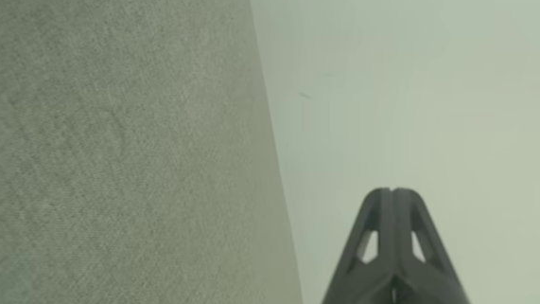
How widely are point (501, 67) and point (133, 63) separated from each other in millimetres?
417

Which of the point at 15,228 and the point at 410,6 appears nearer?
the point at 15,228

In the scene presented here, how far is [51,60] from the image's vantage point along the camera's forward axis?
185mm

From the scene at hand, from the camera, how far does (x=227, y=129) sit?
350 millimetres

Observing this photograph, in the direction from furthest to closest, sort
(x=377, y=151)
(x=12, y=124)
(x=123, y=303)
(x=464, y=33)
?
(x=377, y=151) > (x=464, y=33) > (x=123, y=303) > (x=12, y=124)

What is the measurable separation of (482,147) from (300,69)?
24.6 centimetres

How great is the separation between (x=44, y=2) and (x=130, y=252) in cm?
11.0

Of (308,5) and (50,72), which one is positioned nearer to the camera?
(50,72)

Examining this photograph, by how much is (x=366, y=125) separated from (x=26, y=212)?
442 mm

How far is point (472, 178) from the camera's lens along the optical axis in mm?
556

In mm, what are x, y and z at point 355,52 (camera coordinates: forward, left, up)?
(532, -100, 116)

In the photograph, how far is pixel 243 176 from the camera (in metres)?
0.378

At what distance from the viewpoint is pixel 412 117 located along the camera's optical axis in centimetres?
54.3

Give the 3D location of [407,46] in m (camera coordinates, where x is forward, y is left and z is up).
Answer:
(0.512, -0.157, 0.122)

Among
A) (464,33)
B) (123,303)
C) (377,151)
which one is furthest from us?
(377,151)

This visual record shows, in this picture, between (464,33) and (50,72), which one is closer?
(50,72)

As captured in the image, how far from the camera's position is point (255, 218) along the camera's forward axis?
0.403 meters

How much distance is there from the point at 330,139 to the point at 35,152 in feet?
1.438

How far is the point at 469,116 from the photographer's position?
0.521 metres

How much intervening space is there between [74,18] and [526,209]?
56.1 centimetres

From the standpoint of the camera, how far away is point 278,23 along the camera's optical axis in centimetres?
54.6

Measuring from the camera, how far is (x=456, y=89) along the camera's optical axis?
51.4 centimetres

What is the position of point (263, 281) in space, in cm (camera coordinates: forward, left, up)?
(42.6, 0.6, -12.0)
